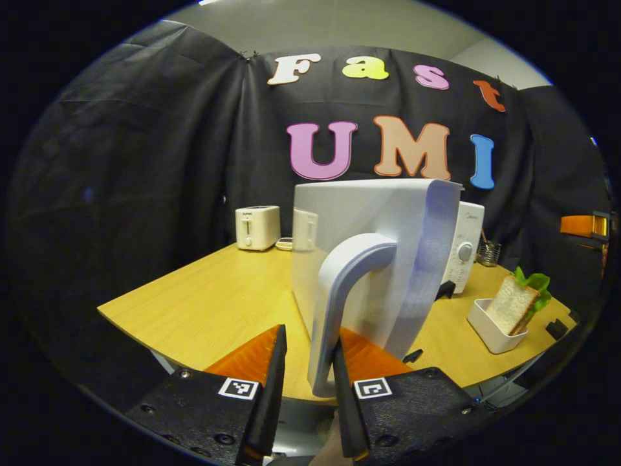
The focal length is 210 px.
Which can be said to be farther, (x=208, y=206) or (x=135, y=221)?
(x=208, y=206)

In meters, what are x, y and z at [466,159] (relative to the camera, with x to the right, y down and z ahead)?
(0.704, -0.378, 0.678)

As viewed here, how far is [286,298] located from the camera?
1.362ft

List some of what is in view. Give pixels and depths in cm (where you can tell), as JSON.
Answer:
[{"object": "wooden table", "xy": [217, 303], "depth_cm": 36.2}, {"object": "small white tray", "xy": [496, 334]}, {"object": "door", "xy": [405, 245], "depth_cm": 9.5}, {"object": "white toaster", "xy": [257, 226], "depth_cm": 72.9}]

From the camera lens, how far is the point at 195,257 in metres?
0.82

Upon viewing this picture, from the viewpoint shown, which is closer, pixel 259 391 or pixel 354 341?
pixel 259 391

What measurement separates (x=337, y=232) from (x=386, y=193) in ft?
0.24

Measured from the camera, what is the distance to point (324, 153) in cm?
82.2

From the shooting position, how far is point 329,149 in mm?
814

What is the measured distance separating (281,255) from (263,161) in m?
0.52

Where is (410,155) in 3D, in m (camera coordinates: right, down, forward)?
(0.412, -0.361, 0.726)

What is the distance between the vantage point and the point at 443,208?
0.09 m

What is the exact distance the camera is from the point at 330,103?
29.85 inches

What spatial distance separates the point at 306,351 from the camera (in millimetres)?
250

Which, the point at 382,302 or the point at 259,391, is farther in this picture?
the point at 382,302

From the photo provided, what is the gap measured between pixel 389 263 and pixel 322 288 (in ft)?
0.13

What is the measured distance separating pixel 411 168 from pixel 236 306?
2.684 feet

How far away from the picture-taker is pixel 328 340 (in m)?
0.10
